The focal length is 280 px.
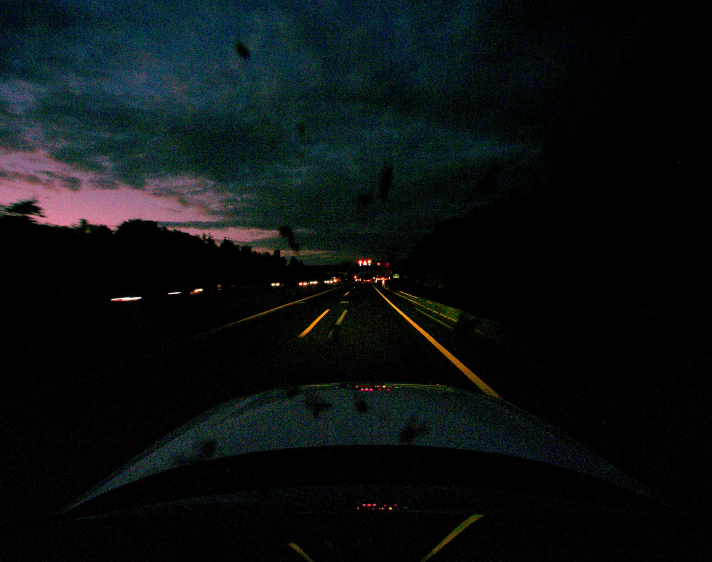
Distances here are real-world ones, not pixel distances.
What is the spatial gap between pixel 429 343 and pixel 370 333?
1.71 m

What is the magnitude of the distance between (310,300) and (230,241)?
66922mm

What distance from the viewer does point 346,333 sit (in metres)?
7.76

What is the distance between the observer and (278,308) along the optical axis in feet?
48.1

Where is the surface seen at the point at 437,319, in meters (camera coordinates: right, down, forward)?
(2.95, 1.36, 10.00)

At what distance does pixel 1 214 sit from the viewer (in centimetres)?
3522

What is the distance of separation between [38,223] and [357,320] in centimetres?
4876

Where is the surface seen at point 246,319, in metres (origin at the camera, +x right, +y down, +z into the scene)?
(-4.28, 1.48, 10.96)

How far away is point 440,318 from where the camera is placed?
33.2ft

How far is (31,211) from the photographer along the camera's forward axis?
115ft

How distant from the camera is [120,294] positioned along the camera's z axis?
37.1 meters

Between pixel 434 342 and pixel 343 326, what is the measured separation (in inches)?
130

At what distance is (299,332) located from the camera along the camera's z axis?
26.3ft

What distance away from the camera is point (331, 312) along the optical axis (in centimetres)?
1287

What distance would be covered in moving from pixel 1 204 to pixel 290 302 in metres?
44.8

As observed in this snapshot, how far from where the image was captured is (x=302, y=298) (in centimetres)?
2181

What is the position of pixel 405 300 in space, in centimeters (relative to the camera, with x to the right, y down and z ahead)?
(333, 127, 1861)
